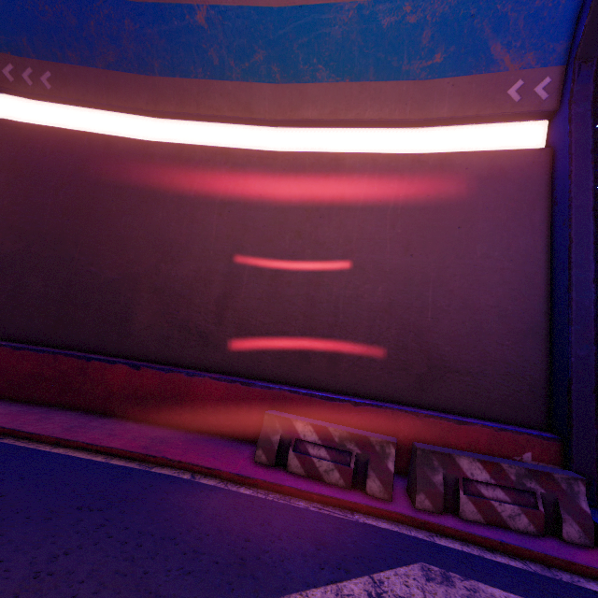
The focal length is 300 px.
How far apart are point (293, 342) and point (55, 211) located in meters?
7.76

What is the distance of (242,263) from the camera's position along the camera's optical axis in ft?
26.5

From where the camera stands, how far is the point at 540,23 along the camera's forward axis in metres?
6.51

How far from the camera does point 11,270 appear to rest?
8219mm

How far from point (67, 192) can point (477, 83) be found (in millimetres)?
11235

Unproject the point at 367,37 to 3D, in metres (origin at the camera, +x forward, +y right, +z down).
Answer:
(7.36, 1.69, -6.42)

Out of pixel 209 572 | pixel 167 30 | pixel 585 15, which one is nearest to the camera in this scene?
pixel 209 572

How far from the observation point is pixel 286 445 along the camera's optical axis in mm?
5598

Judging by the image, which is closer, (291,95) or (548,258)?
(548,258)

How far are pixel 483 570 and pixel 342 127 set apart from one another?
9557mm

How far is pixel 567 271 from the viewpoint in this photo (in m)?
5.82

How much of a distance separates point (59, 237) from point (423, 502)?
10.6m

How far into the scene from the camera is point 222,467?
17.0 feet

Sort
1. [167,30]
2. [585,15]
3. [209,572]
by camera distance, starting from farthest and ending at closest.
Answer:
[167,30] → [585,15] → [209,572]

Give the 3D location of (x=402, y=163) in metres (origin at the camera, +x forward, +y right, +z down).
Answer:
(7.80, 2.69, -3.52)

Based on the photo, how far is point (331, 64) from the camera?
7750 millimetres

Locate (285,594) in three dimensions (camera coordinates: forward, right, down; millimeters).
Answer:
(2895, -131, 2863)

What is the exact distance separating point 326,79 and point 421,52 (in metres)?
2.35

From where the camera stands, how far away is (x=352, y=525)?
4234 mm

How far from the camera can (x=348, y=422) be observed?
6387 mm

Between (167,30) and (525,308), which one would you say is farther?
(167,30)

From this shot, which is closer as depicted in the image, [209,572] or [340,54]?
[209,572]

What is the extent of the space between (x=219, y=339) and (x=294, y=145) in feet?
19.8
